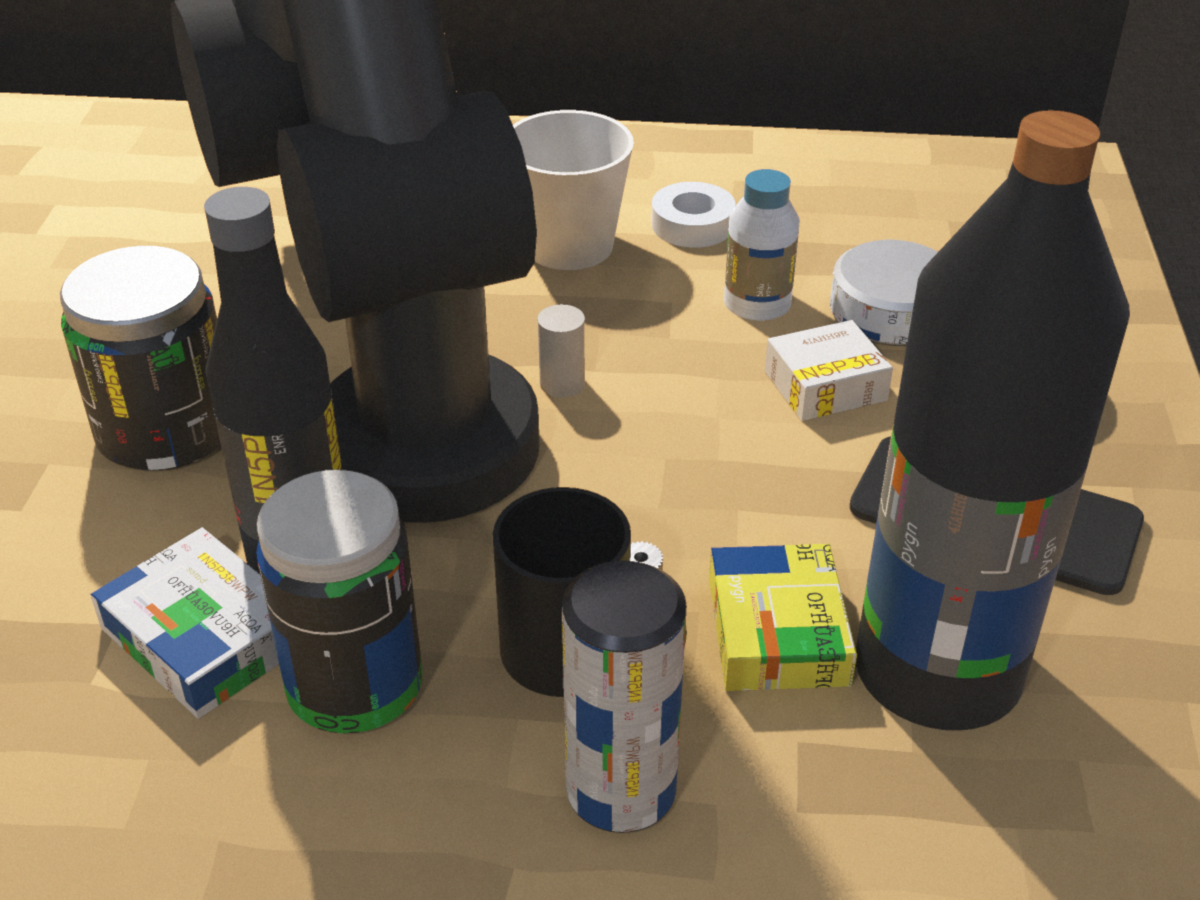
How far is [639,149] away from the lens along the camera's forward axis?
1.191 metres

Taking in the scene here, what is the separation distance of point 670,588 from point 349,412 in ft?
1.040

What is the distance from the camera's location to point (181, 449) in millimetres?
878

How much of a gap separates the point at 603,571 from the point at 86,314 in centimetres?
36.5

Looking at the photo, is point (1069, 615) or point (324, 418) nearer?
point (324, 418)

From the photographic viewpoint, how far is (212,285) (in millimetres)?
1042

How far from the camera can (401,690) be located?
731 mm

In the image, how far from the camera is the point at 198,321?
847 millimetres

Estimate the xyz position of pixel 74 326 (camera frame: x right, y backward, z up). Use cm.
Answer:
(-29.6, -83.1, 7.0)

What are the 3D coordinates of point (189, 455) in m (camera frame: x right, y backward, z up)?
(-0.246, -0.883, -0.003)

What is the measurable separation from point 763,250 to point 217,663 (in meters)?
0.450

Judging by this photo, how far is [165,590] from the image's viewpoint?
0.775 meters

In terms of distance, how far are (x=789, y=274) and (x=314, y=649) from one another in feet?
1.488

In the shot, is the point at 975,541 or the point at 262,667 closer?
the point at 975,541

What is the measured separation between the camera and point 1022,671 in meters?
0.731

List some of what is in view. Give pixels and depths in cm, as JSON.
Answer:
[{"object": "can", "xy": [622, 693], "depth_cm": 62.4}, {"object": "box", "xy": [780, 618], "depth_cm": 76.3}]

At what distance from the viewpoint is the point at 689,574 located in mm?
824
